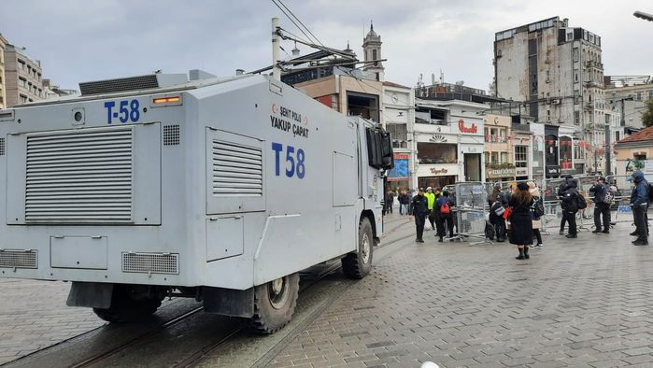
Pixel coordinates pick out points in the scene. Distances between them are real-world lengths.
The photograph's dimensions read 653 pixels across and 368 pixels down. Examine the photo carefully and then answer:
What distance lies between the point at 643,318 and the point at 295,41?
1392 centimetres

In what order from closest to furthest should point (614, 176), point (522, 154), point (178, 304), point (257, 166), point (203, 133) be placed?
point (203, 133) → point (257, 166) → point (178, 304) → point (614, 176) → point (522, 154)

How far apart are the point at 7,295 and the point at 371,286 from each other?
629 centimetres

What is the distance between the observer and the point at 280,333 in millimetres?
5812

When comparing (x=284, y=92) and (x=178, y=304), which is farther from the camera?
(x=178, y=304)

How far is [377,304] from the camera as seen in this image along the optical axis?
23.3 ft

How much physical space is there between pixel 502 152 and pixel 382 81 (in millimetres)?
22433

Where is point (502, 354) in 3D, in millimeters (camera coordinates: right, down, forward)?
(1704, 1654, 4797)

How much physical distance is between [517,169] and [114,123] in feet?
207

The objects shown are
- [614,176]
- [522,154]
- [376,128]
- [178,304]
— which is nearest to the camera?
[178,304]

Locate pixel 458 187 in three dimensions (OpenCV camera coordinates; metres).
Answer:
(4.08, 0.10, 15.31)

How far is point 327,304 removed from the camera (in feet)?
23.8

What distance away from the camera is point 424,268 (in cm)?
1023

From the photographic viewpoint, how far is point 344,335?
5629 millimetres

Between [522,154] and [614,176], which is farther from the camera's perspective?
[522,154]

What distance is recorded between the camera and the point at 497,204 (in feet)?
46.6

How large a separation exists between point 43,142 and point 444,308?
17.0 feet

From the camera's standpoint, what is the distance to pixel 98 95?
5137 mm

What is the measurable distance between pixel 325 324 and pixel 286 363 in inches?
56.1

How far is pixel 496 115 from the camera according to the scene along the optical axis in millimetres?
60156

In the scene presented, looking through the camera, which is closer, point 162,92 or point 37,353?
point 162,92

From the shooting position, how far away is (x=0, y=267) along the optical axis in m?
5.00

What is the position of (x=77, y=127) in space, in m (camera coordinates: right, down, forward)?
(-2.38, -0.54, 4.71)
